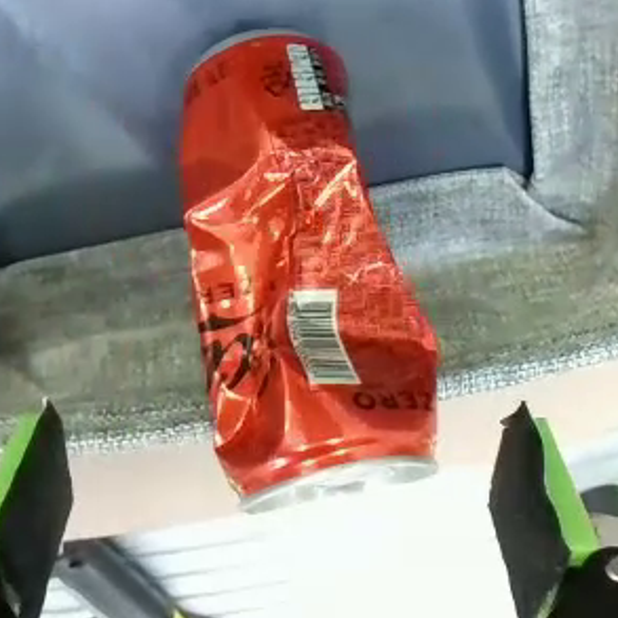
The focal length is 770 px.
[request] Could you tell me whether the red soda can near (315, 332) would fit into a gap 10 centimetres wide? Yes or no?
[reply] Yes
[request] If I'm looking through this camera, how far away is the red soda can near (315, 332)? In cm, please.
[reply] 18.2 centimetres
